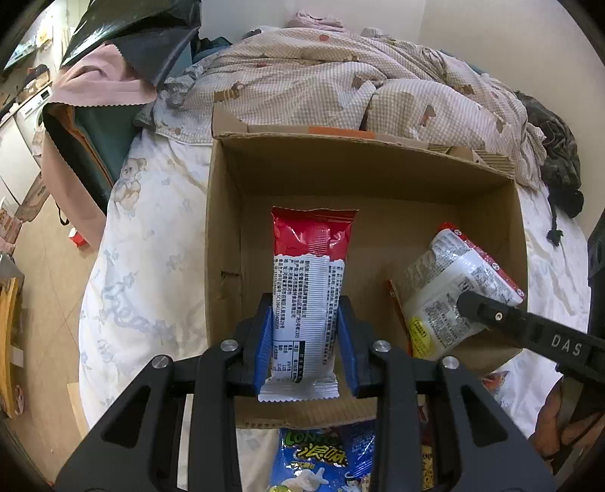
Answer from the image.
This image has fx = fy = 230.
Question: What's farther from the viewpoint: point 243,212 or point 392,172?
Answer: point 243,212

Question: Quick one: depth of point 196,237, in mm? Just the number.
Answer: 275

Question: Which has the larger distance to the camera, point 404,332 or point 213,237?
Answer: point 404,332

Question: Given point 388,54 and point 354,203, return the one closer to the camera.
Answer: point 354,203

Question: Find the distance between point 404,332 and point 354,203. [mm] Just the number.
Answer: 147

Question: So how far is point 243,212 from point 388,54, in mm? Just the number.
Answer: 566

